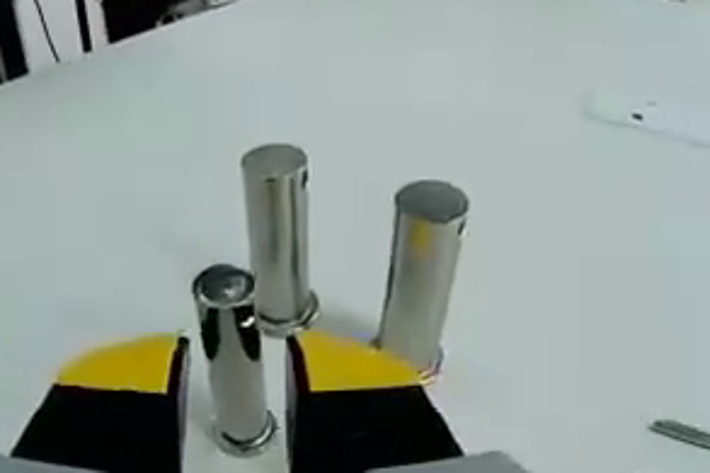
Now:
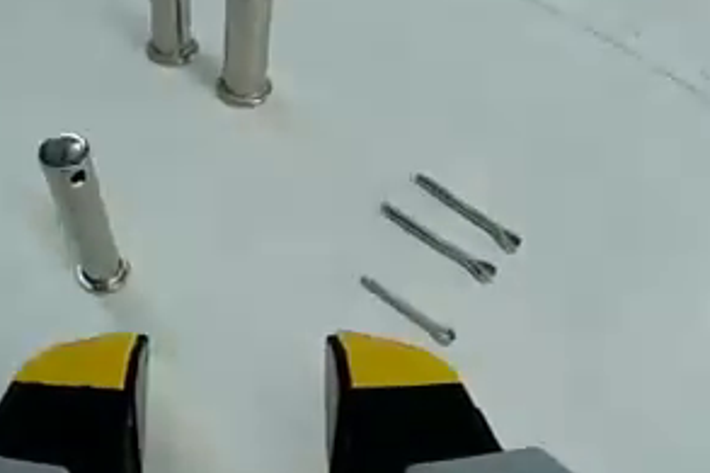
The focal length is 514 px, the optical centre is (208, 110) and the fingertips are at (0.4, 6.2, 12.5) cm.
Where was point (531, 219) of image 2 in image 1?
out of view
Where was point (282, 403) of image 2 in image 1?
out of view
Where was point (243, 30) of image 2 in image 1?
[420, 285]
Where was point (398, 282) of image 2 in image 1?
out of view
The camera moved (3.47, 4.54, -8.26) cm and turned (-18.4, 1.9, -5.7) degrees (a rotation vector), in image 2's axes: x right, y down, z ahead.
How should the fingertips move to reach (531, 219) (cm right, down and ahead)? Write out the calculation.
In image 1: out of view, so can't triangulate
Depth ≈ 18.1 cm
Right of the camera ≈ 13.5 cm
Down from the camera ≈ 4.6 cm
From the fingertips = (right, down, depth) − fingertips = (13.5, 4.6, 18.1) − (0.4, 6.2, 12.5) = (13.1, -1.6, 5.6) cm
Between the fingers? no
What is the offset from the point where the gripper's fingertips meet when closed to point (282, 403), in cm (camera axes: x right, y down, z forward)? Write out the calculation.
In image 1: out of view, so can't triangulate
Depth ≈ 13.5 cm
Right of the camera ≈ 2.2 cm
Down from the camera ≈ 8.8 cm
From the fingertips = (right, down, depth) − fingertips = (2.2, 8.8, 13.5) − (0.4, 6.2, 12.5) = (1.8, 2.6, 1.0) cm
Between the fingers? no
